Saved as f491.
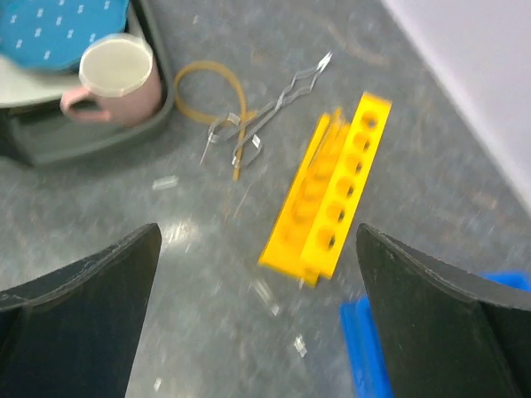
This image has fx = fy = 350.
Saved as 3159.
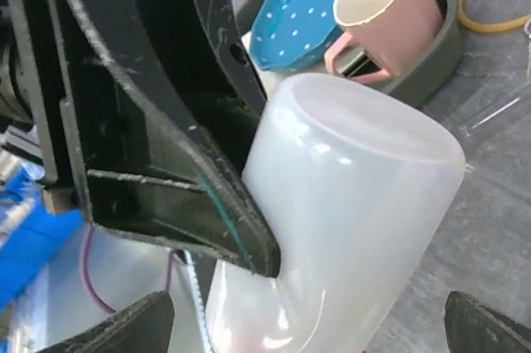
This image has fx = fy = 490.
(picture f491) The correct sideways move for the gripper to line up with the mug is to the left.
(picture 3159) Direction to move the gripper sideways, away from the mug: left.
